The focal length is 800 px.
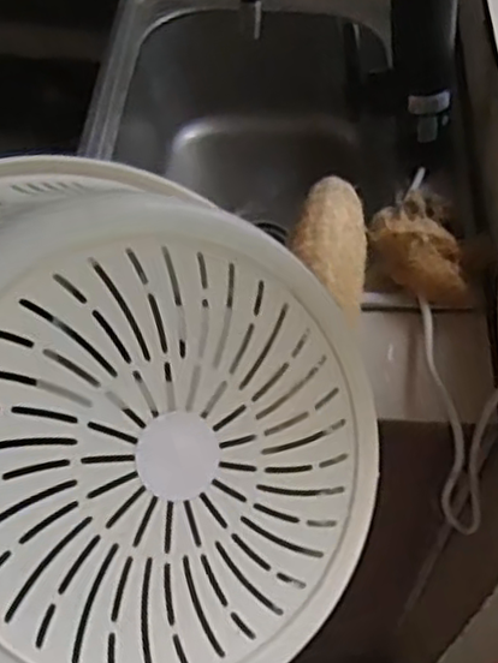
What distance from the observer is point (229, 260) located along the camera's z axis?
0.37 m

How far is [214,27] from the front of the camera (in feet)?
3.43

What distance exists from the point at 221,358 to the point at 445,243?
41.8cm

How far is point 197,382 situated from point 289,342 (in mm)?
52

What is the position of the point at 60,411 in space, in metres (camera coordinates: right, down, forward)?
(-0.075, 0.032, 0.329)

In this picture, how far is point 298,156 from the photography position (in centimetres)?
112.9

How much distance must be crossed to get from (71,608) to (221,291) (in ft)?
0.49

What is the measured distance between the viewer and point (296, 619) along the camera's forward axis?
37.1 centimetres

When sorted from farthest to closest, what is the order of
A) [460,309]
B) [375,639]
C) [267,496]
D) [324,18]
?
[375,639]
[324,18]
[460,309]
[267,496]

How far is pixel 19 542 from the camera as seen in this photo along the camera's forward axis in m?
0.32

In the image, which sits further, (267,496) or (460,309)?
(460,309)

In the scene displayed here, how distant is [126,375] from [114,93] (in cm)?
67.1

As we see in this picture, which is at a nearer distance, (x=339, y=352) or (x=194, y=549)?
(x=194, y=549)

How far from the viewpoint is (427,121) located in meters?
0.79

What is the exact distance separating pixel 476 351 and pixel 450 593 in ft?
1.03

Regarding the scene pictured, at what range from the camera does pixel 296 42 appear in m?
1.05

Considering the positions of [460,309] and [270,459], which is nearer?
[270,459]

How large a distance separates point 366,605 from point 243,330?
98.3 cm

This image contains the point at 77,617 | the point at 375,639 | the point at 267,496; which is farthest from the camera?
the point at 375,639

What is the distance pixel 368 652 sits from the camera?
47.89 inches

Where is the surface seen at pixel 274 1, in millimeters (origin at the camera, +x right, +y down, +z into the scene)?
(36, -437, 1076)

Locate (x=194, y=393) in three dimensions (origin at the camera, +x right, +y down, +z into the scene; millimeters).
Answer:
(-24, 28, 357)

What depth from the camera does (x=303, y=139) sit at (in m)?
1.12
